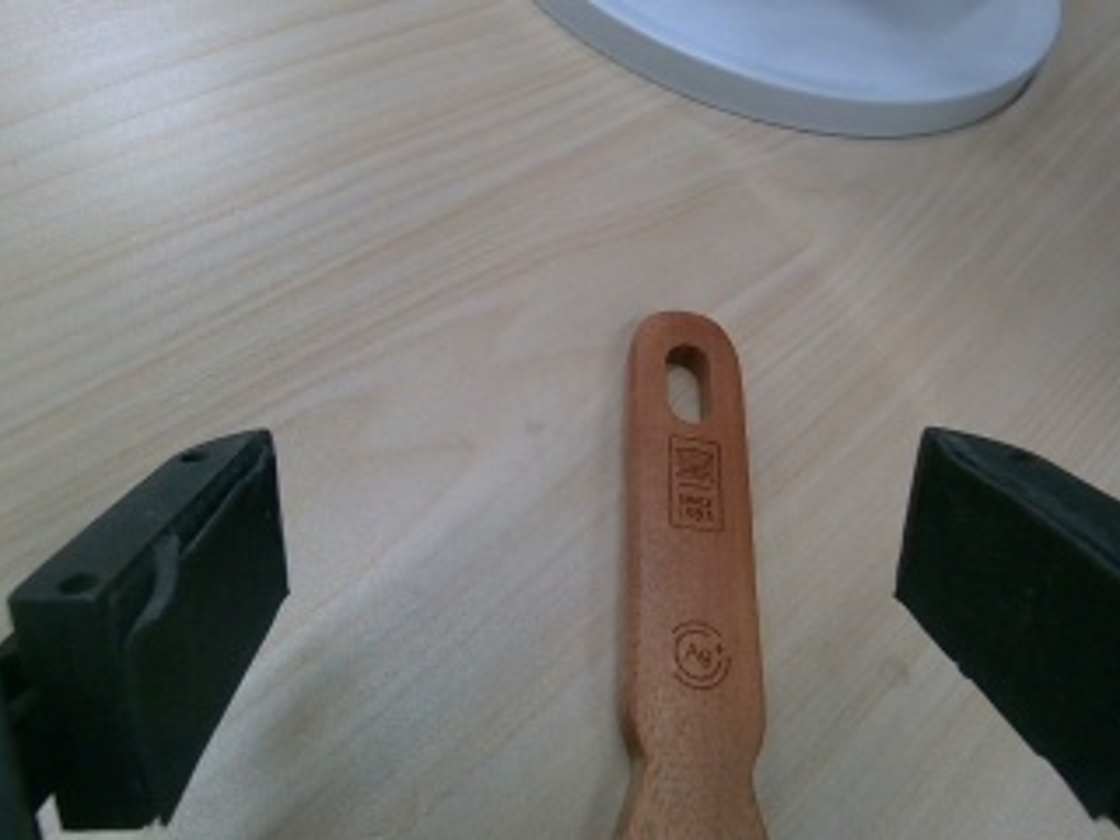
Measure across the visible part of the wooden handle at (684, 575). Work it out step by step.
True span: about 2.4 cm
Endpoints: (628, 575), (754, 575)
Span in the image = 754 - 628 = 126 px
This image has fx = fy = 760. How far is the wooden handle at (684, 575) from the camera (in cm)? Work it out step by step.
Distance = focal length * true span / span in the image = 760 * 2.4 / 126 = 14.5 cm
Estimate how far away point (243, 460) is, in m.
0.09
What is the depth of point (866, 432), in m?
0.17
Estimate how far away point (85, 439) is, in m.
0.15
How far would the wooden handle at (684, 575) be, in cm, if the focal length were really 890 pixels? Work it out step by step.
Distance = focal length * true span / span in the image = 890 * 2.4 / 126 = 17.0 cm
